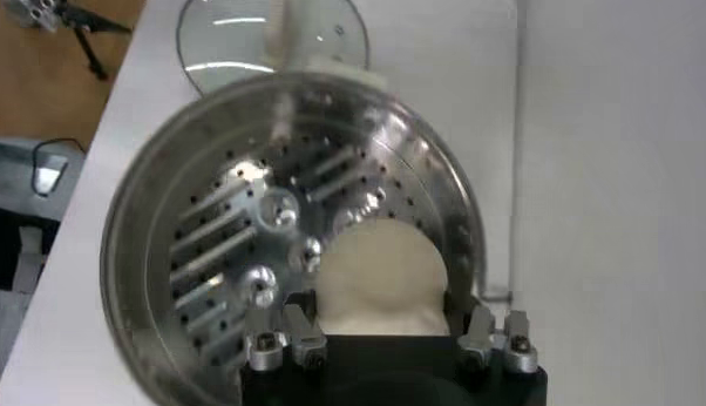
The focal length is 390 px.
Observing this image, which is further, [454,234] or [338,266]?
[454,234]

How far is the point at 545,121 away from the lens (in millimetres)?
556

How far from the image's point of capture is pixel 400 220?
1.280 feet

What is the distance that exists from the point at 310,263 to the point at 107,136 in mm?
351

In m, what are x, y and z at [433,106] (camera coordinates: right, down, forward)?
(0.129, -0.154, 0.613)

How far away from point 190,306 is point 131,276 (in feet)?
0.186

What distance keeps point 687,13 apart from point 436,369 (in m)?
0.431

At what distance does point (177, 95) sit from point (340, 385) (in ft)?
1.712

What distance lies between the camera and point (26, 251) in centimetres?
87.8

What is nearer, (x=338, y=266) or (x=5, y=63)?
(x=338, y=266)

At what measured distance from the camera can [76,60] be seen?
132.9cm

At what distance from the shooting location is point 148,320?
0.322 meters

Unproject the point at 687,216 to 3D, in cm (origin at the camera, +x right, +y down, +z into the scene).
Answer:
(28.6, 1.2, 31.8)

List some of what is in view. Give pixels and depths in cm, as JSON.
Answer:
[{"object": "perforated steamer floor", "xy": [235, 227], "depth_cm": 36.5}]

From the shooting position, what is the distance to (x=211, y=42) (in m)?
0.574

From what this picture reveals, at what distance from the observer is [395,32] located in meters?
0.637

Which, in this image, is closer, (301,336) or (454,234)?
(301,336)

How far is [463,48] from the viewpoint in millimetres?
653
